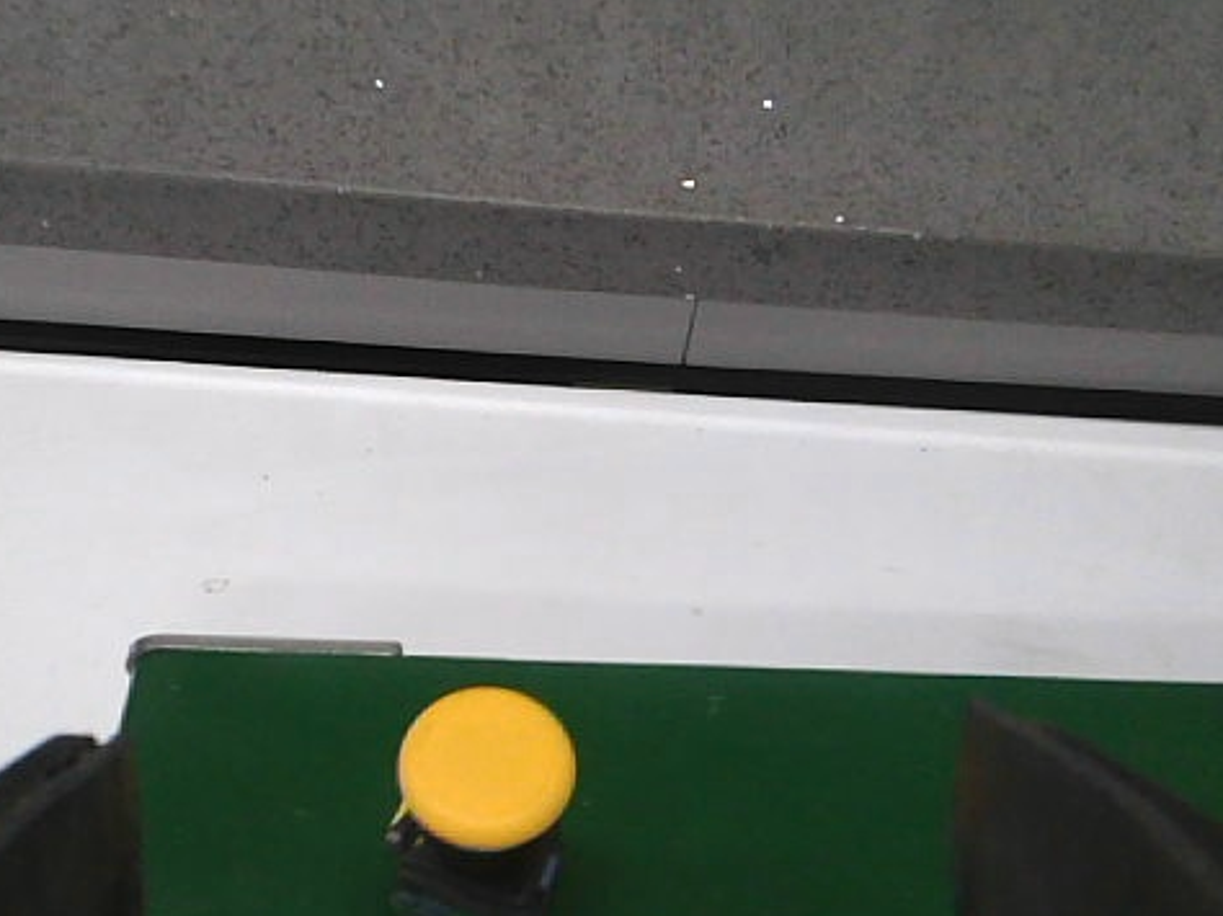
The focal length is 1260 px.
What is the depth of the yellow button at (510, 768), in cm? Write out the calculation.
Actual span ≈ 3.7 cm
Edge pixels: (398, 768), (574, 768)
Span in pixels = 574 - 398 = 176 px
Depth = focal length · actual span / span in pixels = 1260 · 3.7 / 176 = 26.5 cm
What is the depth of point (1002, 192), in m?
0.50
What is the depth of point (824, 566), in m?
0.50
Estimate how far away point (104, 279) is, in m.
0.52
